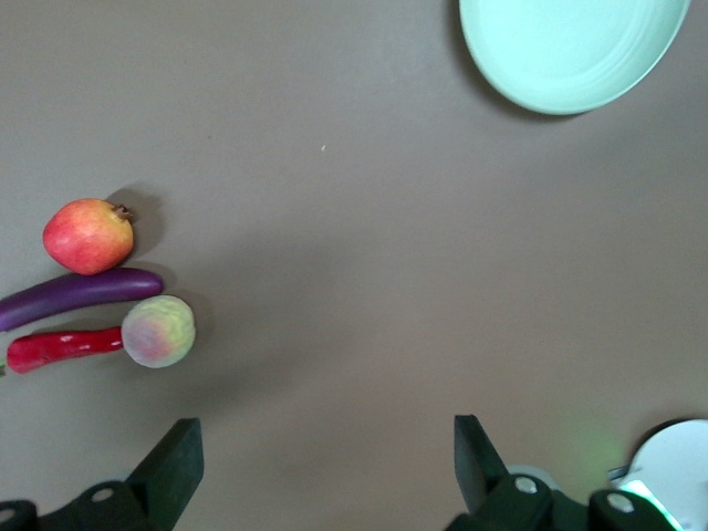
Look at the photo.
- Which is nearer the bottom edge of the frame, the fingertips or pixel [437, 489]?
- pixel [437, 489]
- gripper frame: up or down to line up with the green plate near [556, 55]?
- up
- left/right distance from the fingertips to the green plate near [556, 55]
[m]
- 0.222 m to the right
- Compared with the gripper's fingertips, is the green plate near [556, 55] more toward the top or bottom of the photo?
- top
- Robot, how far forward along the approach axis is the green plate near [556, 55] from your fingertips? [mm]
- ~305 mm
